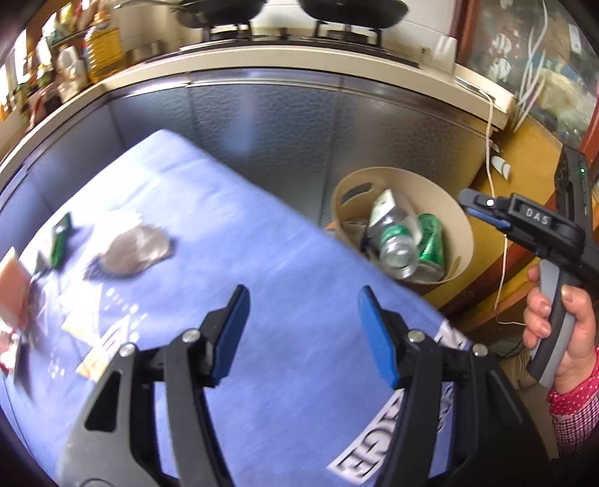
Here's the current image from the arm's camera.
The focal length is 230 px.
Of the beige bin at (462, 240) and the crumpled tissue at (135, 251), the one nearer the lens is the crumpled tissue.
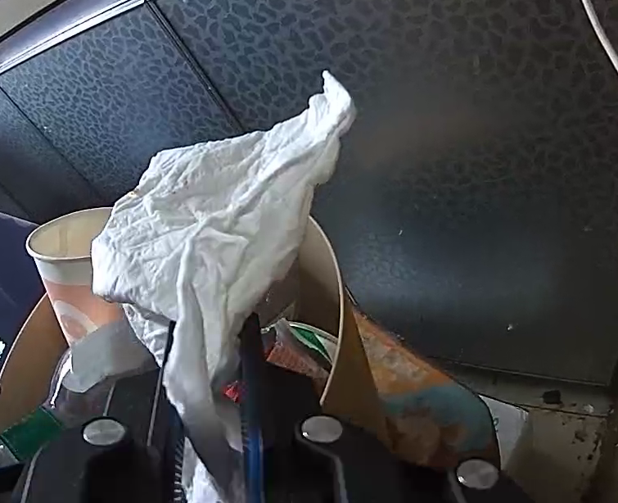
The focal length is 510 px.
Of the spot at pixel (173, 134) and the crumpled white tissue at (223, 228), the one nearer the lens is the crumpled white tissue at (223, 228).
